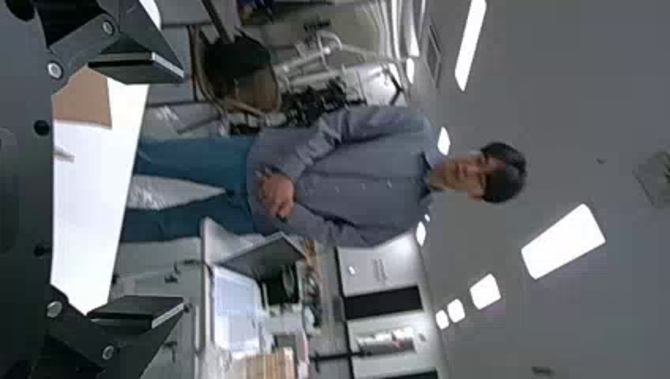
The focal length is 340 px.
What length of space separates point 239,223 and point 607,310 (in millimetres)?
2615

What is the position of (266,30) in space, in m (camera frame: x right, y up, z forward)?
(-0.984, 2.091, 4.541)

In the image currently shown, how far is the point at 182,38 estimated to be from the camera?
266.0 cm

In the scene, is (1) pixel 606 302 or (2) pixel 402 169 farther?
(1) pixel 606 302

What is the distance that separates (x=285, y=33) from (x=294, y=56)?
95.5 centimetres

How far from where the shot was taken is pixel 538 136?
290.4 centimetres

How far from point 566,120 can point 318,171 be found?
2261 millimetres

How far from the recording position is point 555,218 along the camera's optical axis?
2851mm

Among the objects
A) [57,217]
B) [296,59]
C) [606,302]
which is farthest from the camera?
[296,59]

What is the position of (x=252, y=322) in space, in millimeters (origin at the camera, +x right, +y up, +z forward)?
(-321, -492, 1243)

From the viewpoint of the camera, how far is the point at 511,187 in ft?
3.362

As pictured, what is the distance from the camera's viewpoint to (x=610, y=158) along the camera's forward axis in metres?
2.122

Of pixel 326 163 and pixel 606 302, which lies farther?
pixel 606 302

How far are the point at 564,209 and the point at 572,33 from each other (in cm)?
129.1

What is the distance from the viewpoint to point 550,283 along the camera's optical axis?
3.100m

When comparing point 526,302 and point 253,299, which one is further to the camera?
point 526,302

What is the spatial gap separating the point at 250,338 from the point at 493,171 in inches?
38.48

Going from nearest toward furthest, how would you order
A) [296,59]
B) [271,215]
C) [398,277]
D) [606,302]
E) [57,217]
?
[57,217] → [271,215] → [606,302] → [296,59] → [398,277]

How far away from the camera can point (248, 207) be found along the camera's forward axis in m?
1.162

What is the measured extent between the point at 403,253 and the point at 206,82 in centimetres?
666.1

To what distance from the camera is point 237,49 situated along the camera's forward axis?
1985mm

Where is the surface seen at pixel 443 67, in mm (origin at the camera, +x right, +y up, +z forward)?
(1514, 1781, 5036)

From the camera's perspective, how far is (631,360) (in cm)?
223.8
